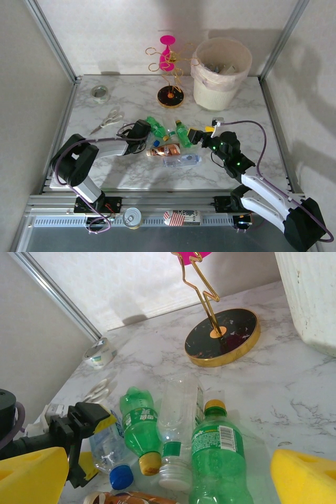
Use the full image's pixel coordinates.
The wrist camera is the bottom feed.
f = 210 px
Operator: How far off is the green bottles at pixel (x=218, y=462) from whoever took this picture?
Robot: The green bottles at pixel (x=218, y=462) sits 211 millimeters from the camera.
Operator: How far off is the spot at (x=190, y=477) from whoever took this picture?
Robot: The spot at (x=190, y=477) sits 238 millimeters from the camera.
Operator: How far off is the spot at (x=0, y=355) from whoever took this picture?
Robot: The spot at (x=0, y=355) sits 639 millimeters from the camera.
Operator: How far off is the spot at (x=66, y=395) from whoever took this picture?
Robot: The spot at (x=66, y=395) sits 644 millimeters from the camera.
